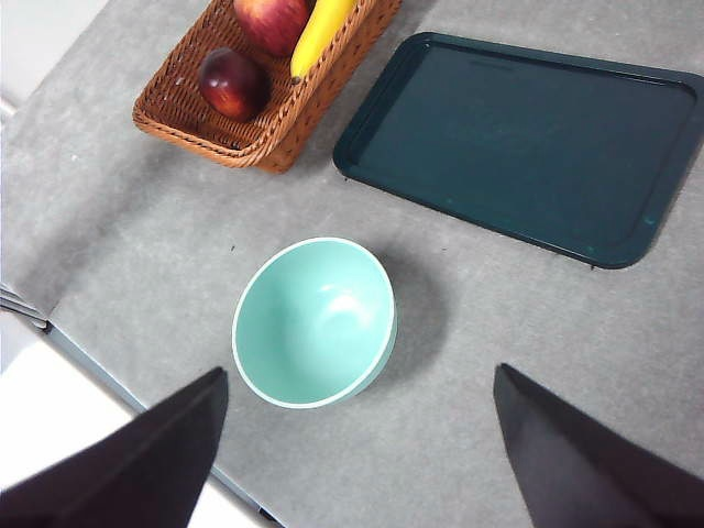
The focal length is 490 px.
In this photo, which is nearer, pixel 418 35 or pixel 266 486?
pixel 266 486

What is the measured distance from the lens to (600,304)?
0.324 m

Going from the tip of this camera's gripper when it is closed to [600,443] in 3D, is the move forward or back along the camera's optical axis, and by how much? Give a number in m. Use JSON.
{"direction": "back", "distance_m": 0.040}

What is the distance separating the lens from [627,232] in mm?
333

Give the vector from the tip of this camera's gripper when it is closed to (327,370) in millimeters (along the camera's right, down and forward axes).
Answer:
(-26, 50, 244)

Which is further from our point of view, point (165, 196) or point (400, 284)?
point (165, 196)

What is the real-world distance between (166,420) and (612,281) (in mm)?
309

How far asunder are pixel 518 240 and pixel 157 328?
32.0 centimetres

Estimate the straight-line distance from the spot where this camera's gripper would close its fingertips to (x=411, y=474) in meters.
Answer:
0.229

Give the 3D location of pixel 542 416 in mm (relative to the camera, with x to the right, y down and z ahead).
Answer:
(34, 29, 94)

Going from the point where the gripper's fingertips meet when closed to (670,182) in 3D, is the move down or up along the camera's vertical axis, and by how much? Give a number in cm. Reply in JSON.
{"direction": "up", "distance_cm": 8.4}

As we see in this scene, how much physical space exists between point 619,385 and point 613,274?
7.3 cm

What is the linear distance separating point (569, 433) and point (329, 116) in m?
0.440

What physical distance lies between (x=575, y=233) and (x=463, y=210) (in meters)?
0.081

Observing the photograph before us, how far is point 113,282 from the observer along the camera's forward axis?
49.5 centimetres

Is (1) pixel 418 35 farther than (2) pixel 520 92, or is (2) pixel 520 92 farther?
(1) pixel 418 35

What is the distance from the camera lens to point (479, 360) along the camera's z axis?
337 mm

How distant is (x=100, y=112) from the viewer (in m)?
0.631

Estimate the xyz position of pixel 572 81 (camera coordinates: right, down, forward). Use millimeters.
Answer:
(169, -144, 398)

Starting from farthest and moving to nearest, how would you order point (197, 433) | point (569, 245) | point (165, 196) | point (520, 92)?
point (165, 196), point (520, 92), point (569, 245), point (197, 433)

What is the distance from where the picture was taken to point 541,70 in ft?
1.353

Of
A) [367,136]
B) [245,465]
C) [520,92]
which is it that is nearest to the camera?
[245,465]

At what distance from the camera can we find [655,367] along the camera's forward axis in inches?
11.76

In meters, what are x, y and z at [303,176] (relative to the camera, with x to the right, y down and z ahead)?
(-0.054, -0.081, 0.465)

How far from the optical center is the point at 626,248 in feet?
1.074

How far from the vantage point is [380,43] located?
0.501 meters

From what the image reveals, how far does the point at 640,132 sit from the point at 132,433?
38.4 centimetres
